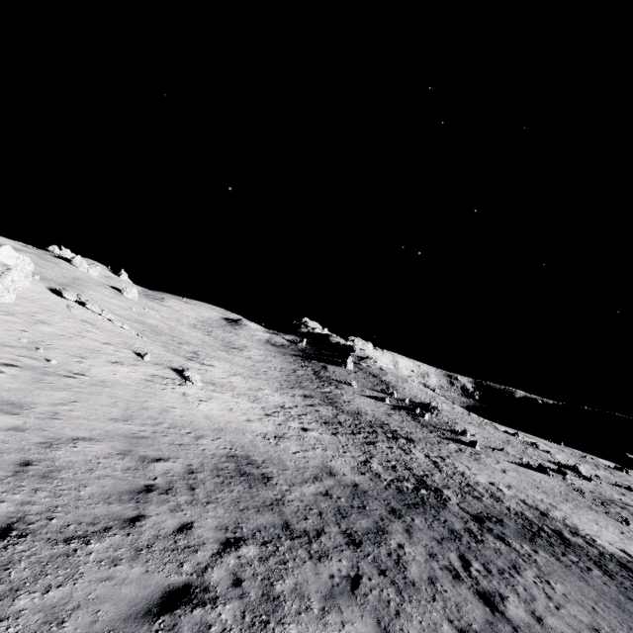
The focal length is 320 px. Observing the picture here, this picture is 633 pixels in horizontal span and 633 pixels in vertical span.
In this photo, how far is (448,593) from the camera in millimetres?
8102

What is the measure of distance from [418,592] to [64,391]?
14396 mm

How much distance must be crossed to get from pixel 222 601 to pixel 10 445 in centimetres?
689

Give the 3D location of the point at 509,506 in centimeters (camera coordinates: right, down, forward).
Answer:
(1227, 1208, 2008)

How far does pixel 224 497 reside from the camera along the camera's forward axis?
973 centimetres

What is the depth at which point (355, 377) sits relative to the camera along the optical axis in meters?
72.4

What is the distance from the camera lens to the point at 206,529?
7.62 meters

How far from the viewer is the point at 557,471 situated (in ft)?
132

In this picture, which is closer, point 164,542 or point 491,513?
point 164,542

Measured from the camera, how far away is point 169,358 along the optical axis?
26922 mm

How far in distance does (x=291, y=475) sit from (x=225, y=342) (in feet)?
188

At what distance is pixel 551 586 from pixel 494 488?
14.9m

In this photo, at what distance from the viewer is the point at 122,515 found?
7.05m

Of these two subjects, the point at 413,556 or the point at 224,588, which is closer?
the point at 224,588

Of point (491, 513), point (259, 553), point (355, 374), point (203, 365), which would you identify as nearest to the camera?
point (259, 553)

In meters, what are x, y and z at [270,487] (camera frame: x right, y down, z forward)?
(-1.75, 6.48, 12.02)

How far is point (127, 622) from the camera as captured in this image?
4.52m

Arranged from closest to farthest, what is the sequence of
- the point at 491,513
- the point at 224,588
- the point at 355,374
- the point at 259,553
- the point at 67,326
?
1. the point at 224,588
2. the point at 259,553
3. the point at 491,513
4. the point at 67,326
5. the point at 355,374

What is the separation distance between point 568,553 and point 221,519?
637 inches

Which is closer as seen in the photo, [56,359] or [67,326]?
[56,359]

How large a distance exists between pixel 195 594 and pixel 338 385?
56639 mm

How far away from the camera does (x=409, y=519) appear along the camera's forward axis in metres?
13.0

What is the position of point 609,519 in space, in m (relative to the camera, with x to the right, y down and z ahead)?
(22.43, 15.54, 24.20)
